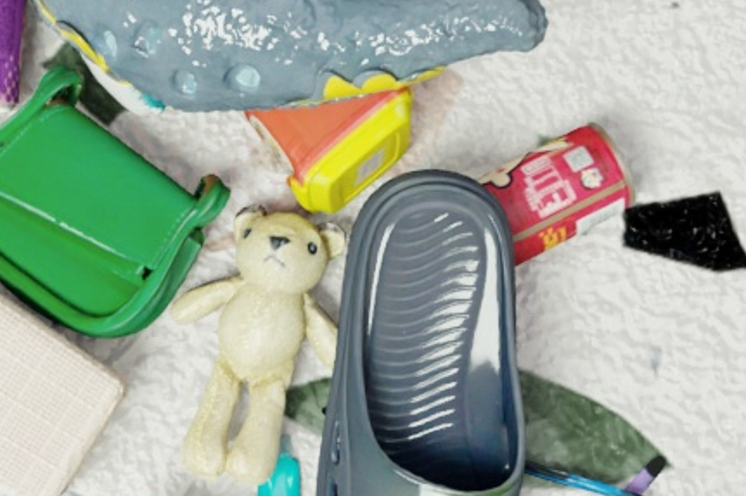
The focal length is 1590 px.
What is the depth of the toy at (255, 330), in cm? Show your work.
Edges: (273, 212), (240, 483)
Real size ≈ 14.9 cm
Apparent size = √((273 − 240)² + (483 − 212)²) = 273 px
Depth = focal length × real size / apparent size = 1590 × 14.9 / 273 = 86.8 cm
